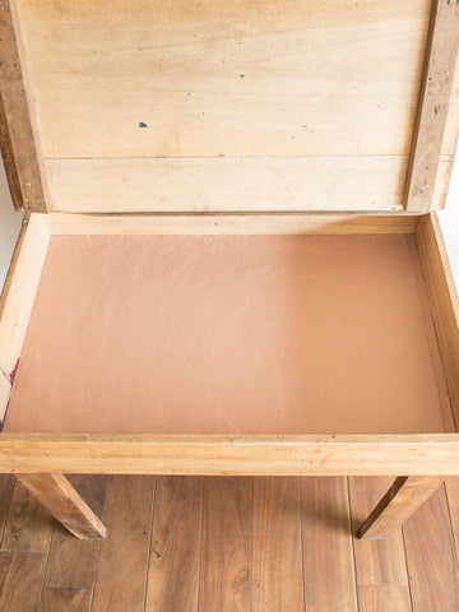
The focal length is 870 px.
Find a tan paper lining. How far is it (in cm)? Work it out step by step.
Position in the image: (231, 335)
Opposite edges: (28, 339), (434, 335)
Apparent size = sqrt((434 - 28)^2 + (339 - 335)^2) = 406 px
Physical size: about 61.1 cm
Depth = focal length * physical size / apparent size = 870 * 61.1 / 406 = 130.9 cm
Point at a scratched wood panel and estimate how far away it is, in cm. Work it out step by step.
Position in the image: (230, 184)
Opposite edges: (51, 186), (403, 181)
Apparent size = sqrt((403 - 51)^2 + (186 - 181)^2) = 352 px
Physical size: about 53.4 cm
Depth = focal length * physical size / apparent size = 870 * 53.4 / 352 = 132.0 cm
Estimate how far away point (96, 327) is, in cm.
133.6
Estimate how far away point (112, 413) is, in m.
1.251
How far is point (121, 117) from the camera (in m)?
1.286
